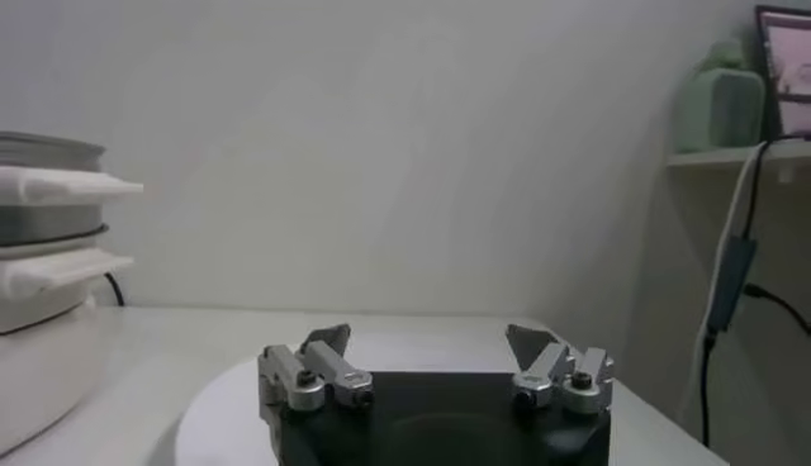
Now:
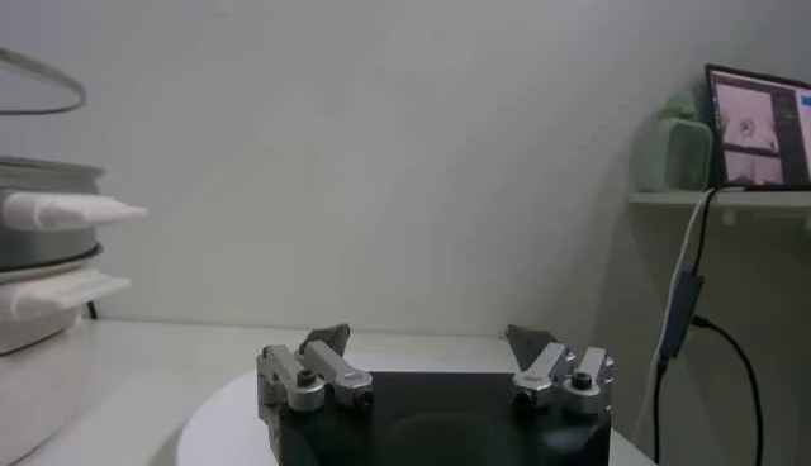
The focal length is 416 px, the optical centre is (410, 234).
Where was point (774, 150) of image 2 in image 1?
out of view
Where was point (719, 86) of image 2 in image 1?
[772, 29]
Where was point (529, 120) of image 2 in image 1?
[553, 82]
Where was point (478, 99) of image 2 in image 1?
[496, 62]
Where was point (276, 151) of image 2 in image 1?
[288, 129]
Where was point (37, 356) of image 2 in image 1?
[43, 336]
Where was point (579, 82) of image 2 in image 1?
[608, 37]
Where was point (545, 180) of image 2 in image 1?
[573, 146]
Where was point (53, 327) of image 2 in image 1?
[58, 307]
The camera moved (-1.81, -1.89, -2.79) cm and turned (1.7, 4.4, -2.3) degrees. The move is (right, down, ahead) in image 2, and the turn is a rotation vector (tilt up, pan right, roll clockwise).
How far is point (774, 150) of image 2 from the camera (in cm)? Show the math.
Match in image 1: out of view, so can't triangulate
Depth by eye ~ 74.4 cm
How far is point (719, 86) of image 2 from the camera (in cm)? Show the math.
Match in image 1: (772, 29)
Lens distortion: small
With the camera's turn undone = (772, 29) rotated by (-1.7, -4.4, 2.3) degrees = (722, 69)
Parallax in y = 69 - 86 = -17 px
Pixels from centre = 69 - 234 = -165 px
Depth = (focal length * move down - pixels from centre * move ahead) / parallax = (416 * (-1.89) - (-165) * (-2.79)) / (-17) = (-786.24 - 460.35) / (-17) = -1246.59 / (-17) = 73.3 cm
